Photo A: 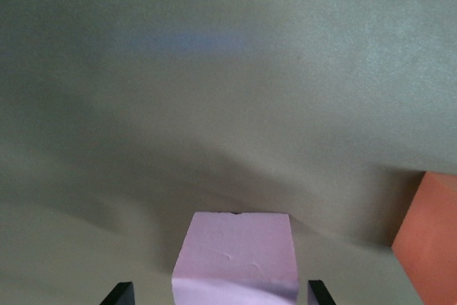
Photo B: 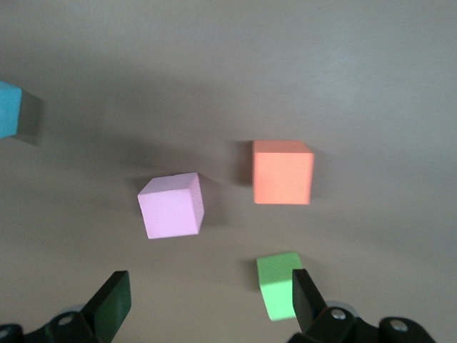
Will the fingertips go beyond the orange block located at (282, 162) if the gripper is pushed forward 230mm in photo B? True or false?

true

